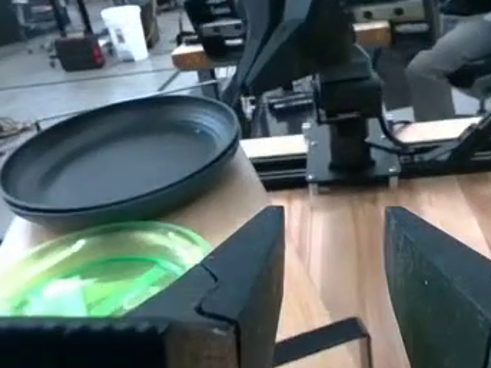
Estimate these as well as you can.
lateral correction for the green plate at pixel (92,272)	Left.
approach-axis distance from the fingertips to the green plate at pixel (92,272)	14.8cm.
